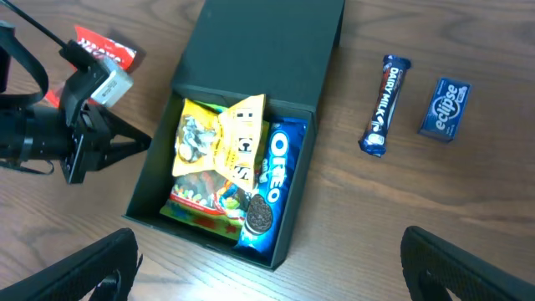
<question>Can you tell me how I should move the hand, sideways, vertically and forward or back, to get to the lid, in mm?</question>
<answer>13 mm to the left, 38 mm up and 299 mm forward, gripper frame.</answer>
<question>If I wanted my jaws lined up with the blue Eclipse box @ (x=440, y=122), how far would I slide sideways, in mm?</question>
<answer>Something like 217 mm to the right.</answer>
<question>What lateral correction lines the TCP up with the Oreo pack @ (x=259, y=234), in mm?</question>
<answer>Roughly 8 mm to the left.</answer>
<question>Advance the TCP 200 mm along its approach direction: would it remain short of the blue Eclipse box?</question>
<answer>Yes</answer>
<question>Does the TCP fall short of the Oreo pack @ (x=259, y=234) after 70 mm along its heading?</question>
<answer>Yes</answer>
